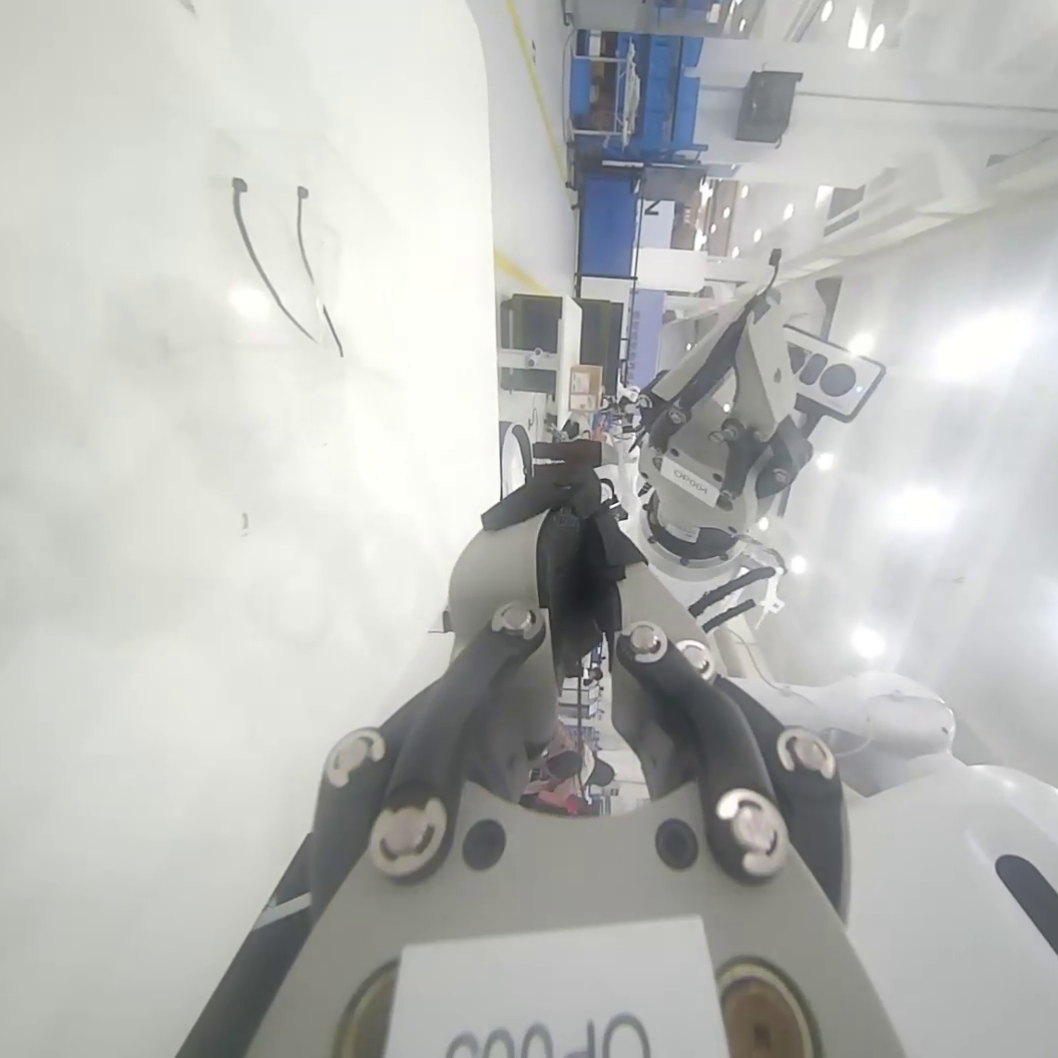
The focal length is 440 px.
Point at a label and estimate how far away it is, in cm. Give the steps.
Position in the image: (631, 990)
Endpoints: (397, 987), (715, 987)
Apparent size = 715 - 397 = 318 px
Actual size ≈ 3.2 cm
Distance = focal length × actual size / apparent size = 440 × 3.2 / 318 = 4.4 cm
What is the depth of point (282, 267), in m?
0.238
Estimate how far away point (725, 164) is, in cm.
480.5
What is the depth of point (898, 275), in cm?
479.4
